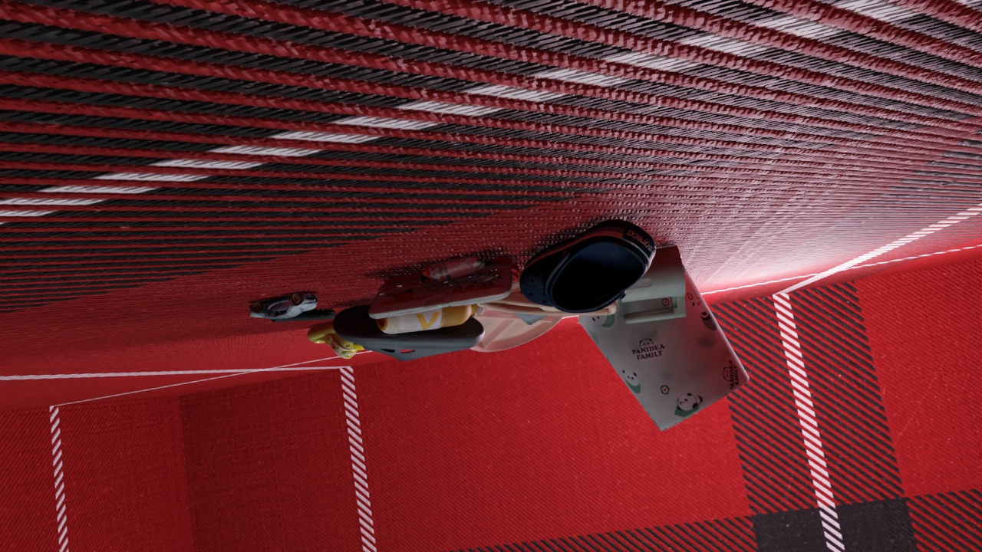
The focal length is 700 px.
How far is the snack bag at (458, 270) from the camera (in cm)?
95.4
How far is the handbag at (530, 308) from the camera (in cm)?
113.7
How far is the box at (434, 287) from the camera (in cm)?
100.3
